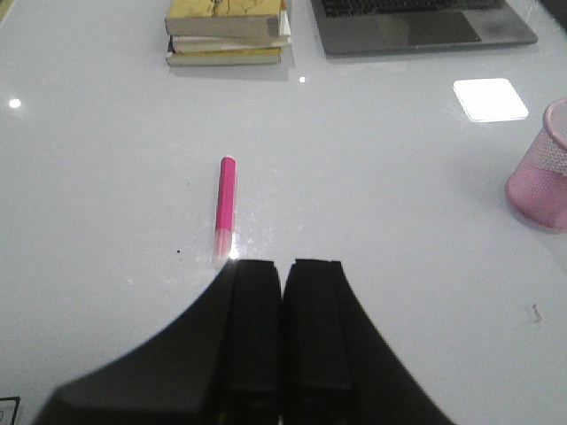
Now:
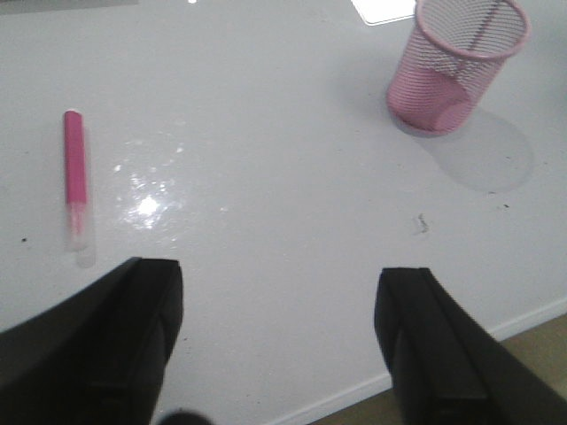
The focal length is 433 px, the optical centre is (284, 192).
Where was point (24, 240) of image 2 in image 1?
[178, 251]
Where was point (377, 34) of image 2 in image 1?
[501, 132]
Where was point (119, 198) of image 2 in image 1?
[255, 233]
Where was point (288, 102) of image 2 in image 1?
[410, 178]
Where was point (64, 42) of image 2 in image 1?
[228, 104]
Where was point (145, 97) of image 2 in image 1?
[287, 156]
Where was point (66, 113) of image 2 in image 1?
[224, 158]
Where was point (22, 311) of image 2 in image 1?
[166, 310]
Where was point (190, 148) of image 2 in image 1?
[319, 203]
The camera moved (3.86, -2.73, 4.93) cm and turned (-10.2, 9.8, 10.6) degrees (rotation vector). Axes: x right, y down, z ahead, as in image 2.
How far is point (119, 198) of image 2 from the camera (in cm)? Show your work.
In image 1: (255, 233)
Lens distortion: small
Corrected for the turn = (255, 233) rotated by (10.2, -9.8, -10.6) degrees = (180, 168)
Parallax in x = 180 − 119 = 61 px
Pixels from centre = 180 − 284 = -104 px
Depth = (focal length × move right − pixels from centre × move ahead) / parallax = (433 × 3.86 − (-104) × 4.93) / 61 = (1671.38 − (-512.72)) / 61 = 2184.1 / 61 = 35.8 cm
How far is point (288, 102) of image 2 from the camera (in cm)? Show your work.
In image 1: (410, 178)
Lens distortion: small
Corrected for the turn = (410, 178) rotated by (10.2, -9.8, -10.6) degrees = (323, 85)
Parallax in x = 323 − 288 = 35 px
Pixels from centre = 323 − 284 = 39 px
Depth = (focal length × move right − pixels from centre × move ahead) / parallax = (433 × 3.86 − 39 × 4.93) / 35 = (1671.38 − 192.27) / 35 = 1479.11 / 35 = 42.3 cm
